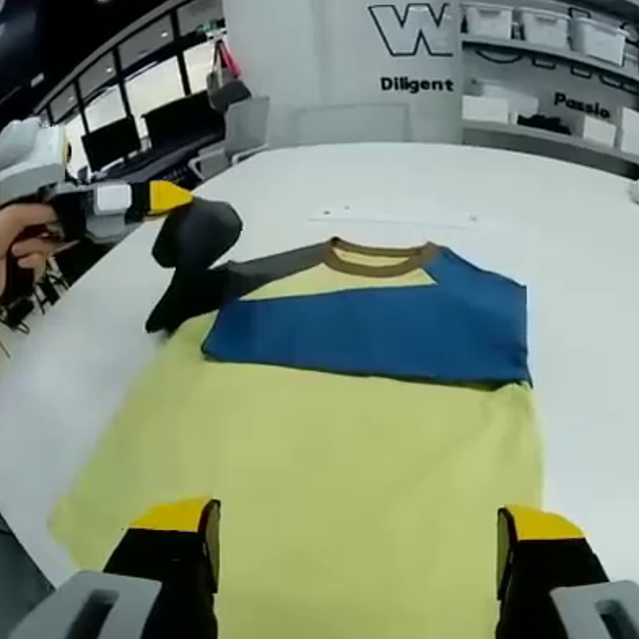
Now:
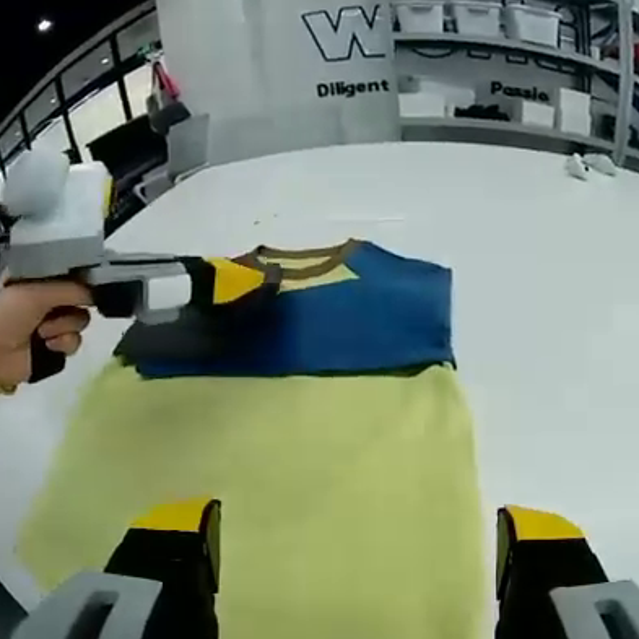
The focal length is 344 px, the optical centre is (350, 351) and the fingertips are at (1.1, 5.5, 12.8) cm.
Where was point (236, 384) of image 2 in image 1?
[308, 377]
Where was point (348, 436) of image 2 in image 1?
[418, 443]
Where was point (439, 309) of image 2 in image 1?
[516, 327]
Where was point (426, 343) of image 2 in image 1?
[504, 360]
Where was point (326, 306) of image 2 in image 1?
[403, 309]
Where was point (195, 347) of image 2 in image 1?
[265, 334]
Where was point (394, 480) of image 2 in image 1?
[466, 492]
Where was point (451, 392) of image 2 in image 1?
[527, 412]
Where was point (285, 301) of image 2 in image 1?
[361, 298]
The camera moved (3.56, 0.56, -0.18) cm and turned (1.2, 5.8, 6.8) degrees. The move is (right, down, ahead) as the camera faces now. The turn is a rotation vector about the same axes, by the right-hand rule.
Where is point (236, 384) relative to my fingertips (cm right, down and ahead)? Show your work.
In image 1: (308, 377)
Lens distortion: too large to triangulate
Estimated depth ≈ 27.0 cm
Right of the camera ≈ -9.4 cm
Down from the camera ≈ 2.7 cm
Offset = (right, down, depth) − fingertips = (-9.4, 2.7, 27.0) − (1.1, 5.5, 12.8) = (-10.5, -2.8, 14.2) cm
Between the fingers? no
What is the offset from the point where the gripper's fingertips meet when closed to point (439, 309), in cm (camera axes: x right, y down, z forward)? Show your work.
In image 1: (516, 327)
Lens distortion: too large to triangulate
Estimated depth ≈ 29.5 cm
Right of the camera ≈ 7.9 cm
Down from the camera ≈ -3.7 cm
Offset = (right, down, depth) − fingertips = (7.9, -3.7, 29.5) − (1.1, 5.5, 12.8) = (6.8, -9.2, 16.7) cm
Between the fingers? no
